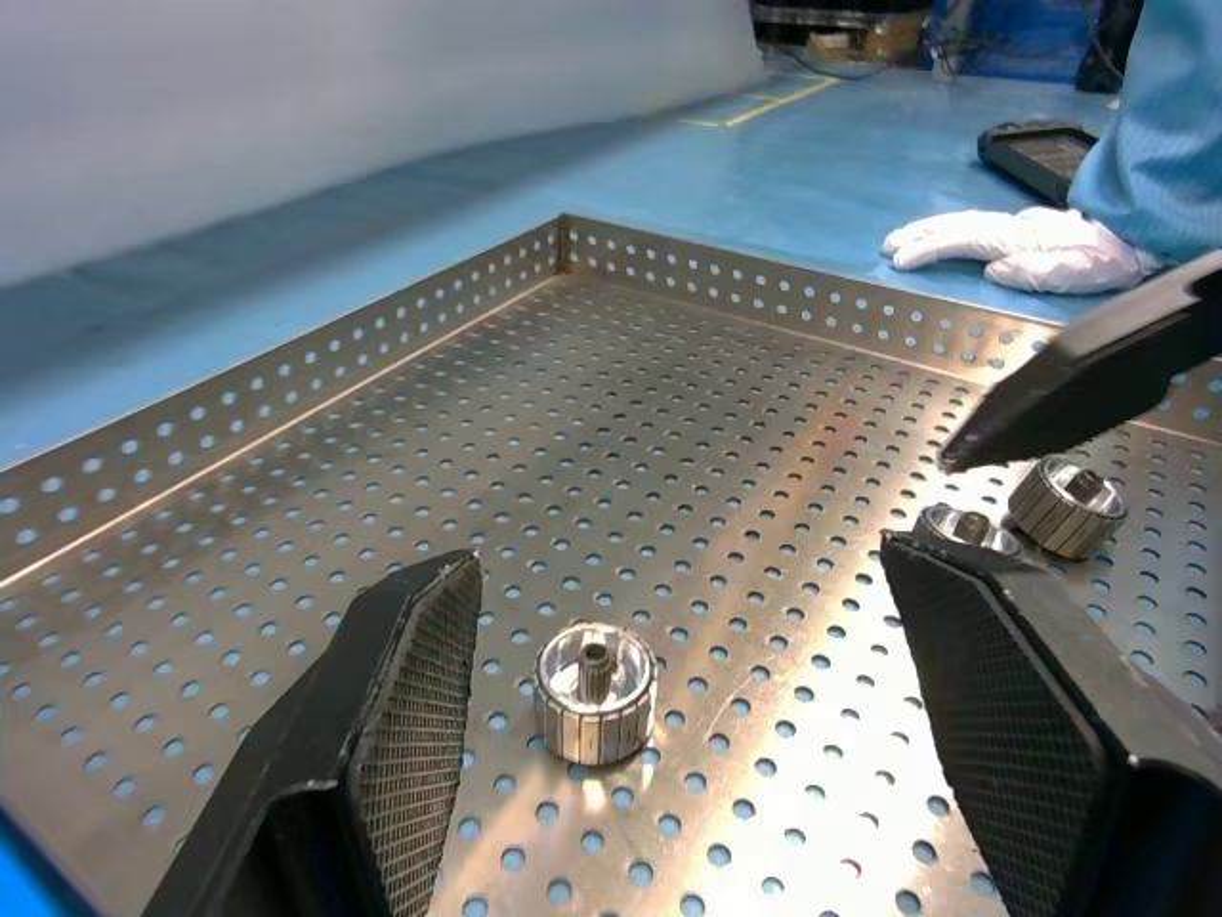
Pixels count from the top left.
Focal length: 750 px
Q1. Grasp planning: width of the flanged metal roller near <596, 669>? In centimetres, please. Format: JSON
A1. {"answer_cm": 3.4}

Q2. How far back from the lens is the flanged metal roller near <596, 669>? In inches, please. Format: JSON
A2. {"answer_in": 8.1}

